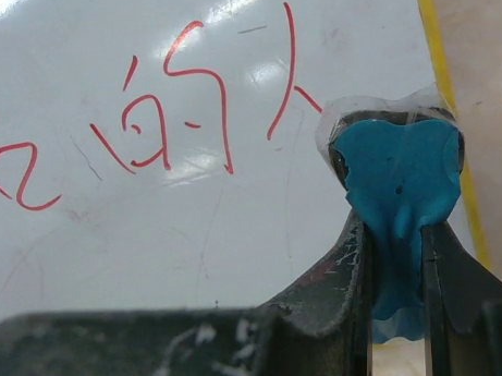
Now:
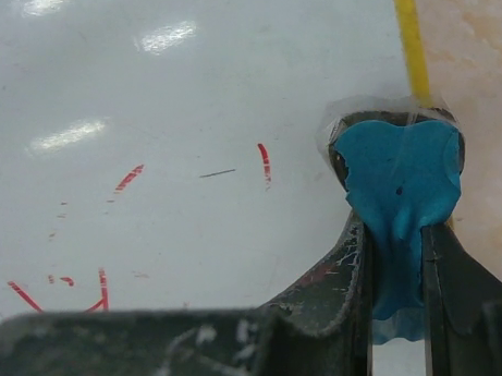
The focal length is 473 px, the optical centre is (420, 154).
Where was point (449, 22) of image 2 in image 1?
out of view
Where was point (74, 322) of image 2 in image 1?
on the gripper
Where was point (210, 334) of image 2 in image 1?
on the gripper
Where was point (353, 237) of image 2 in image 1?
on the gripper
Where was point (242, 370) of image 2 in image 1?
on the gripper
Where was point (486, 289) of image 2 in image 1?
on the gripper
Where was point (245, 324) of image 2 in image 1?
on the gripper
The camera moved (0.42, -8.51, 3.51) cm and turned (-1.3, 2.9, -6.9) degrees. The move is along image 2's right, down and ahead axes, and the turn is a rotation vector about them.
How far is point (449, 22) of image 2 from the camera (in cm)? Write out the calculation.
In image 1: out of view, so can't triangulate
Estimated depth: about 40.0 cm
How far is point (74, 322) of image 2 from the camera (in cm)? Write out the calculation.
In image 1: it moves with the camera, so can't triangulate
Estimated depth: about 3.4 cm
